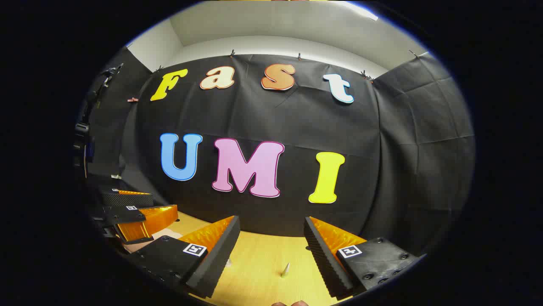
Input: Is it the spot at 358,211 or the spot at 299,248 that's farther from the camera?
Options: the spot at 299,248 | the spot at 358,211
Output: the spot at 358,211
Input: I need to know: is the spot at 331,86 over 1500 millimeters from the camera?
Options: Yes | No
Output: No
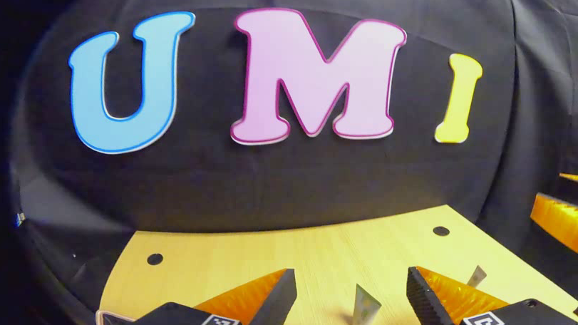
Input: I need to know: is the spot at 177,182 over 900 millimeters from the camera?
Options: Yes | No
Output: No
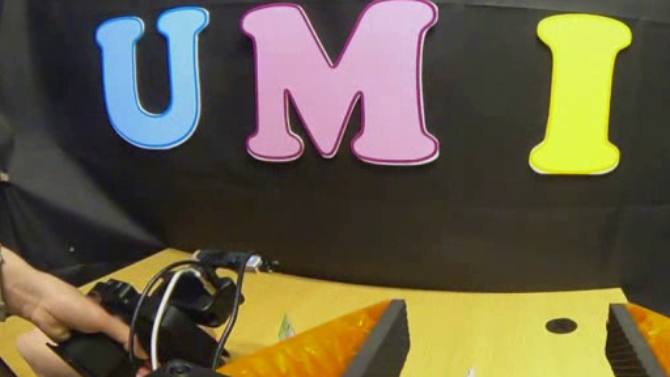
Input: I need to know: is the spot at 456,169 over 400 millimeters from the camera?
Options: No | Yes
Output: Yes
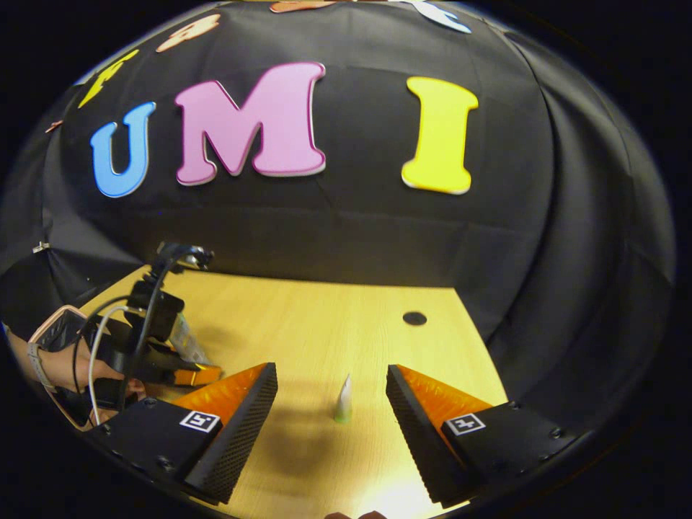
Input: I need to know: is the spot at 231,341 over 150 millimeters from the camera?
Options: Yes | No
Output: Yes
